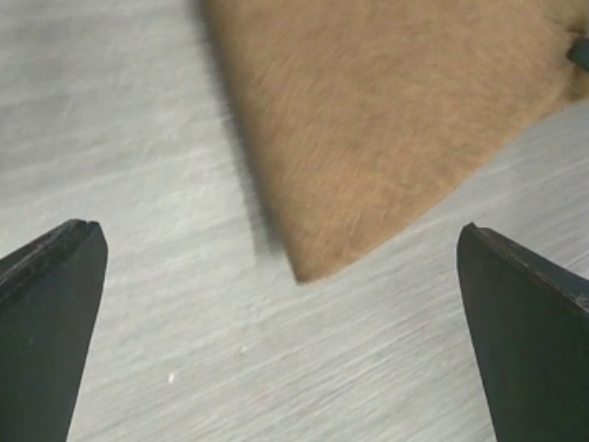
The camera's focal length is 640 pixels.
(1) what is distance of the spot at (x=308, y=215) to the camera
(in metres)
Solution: ~0.28 m.
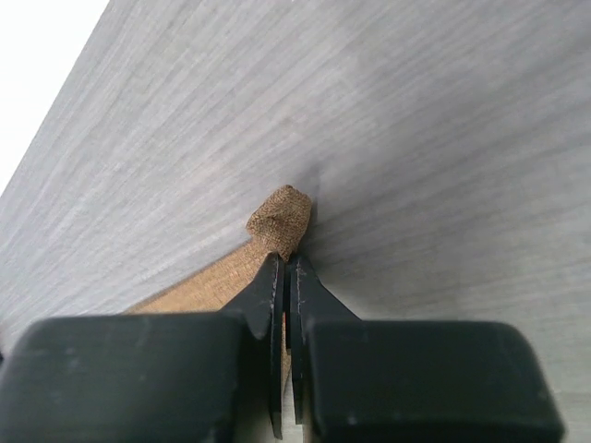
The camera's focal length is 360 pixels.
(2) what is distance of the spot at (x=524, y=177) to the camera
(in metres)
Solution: ~0.10 m.
